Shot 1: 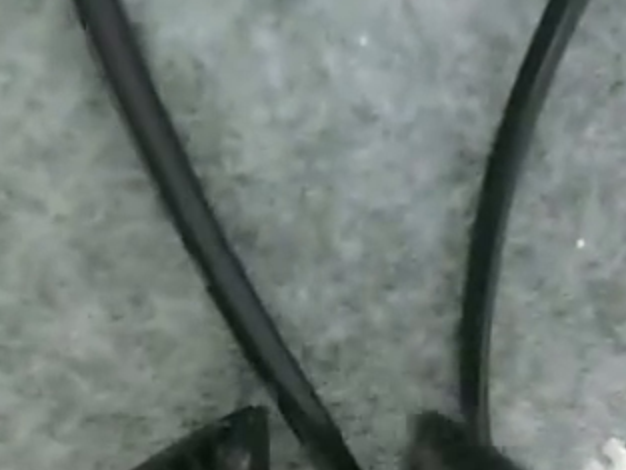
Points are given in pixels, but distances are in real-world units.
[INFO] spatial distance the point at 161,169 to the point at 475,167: 4.0 cm
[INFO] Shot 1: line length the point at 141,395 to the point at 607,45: 7.5 cm
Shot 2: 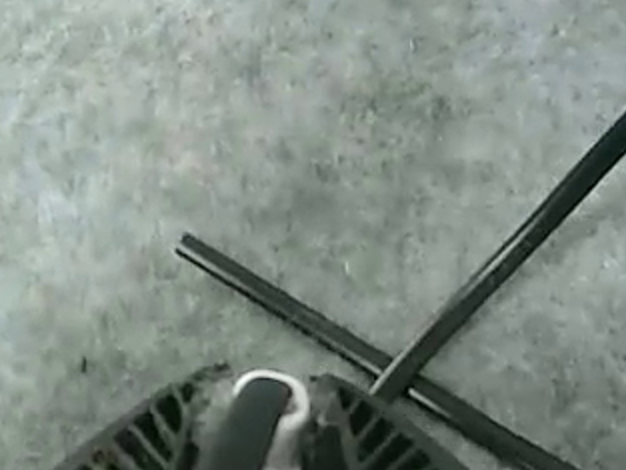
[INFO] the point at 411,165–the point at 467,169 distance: 1.3 cm
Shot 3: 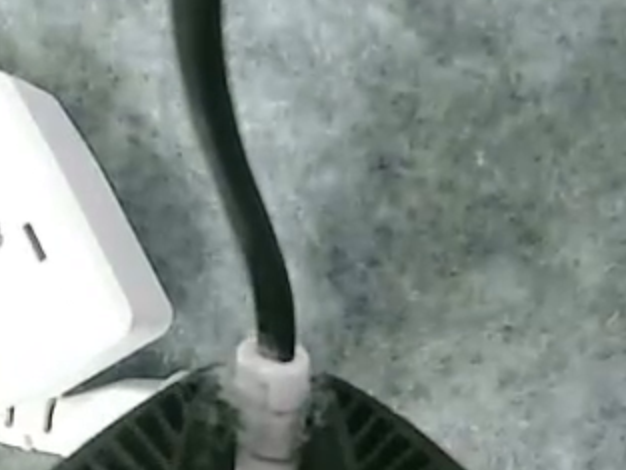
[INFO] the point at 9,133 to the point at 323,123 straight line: 5.1 cm
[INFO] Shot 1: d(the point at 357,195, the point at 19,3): 4.5 cm
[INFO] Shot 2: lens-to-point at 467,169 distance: 19.4 cm
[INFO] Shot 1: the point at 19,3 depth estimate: 9.4 cm
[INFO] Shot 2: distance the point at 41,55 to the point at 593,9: 14.4 cm
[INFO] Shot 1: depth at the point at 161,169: 10.3 cm
